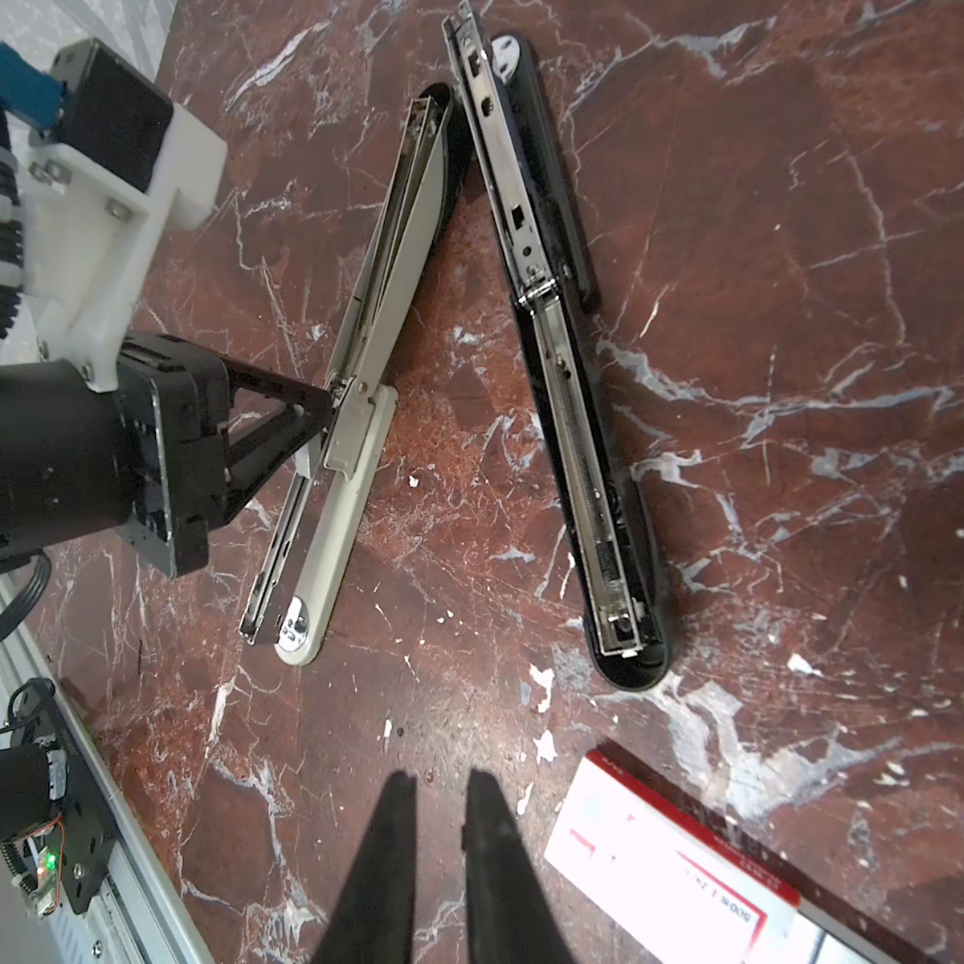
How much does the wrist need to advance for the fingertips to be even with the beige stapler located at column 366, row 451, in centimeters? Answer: Approx. 20.2 centimeters.
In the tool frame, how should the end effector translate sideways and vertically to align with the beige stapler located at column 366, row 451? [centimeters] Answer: 3.2 centimeters to the left / 2.6 centimeters down.
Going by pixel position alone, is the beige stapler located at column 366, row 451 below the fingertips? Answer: No.
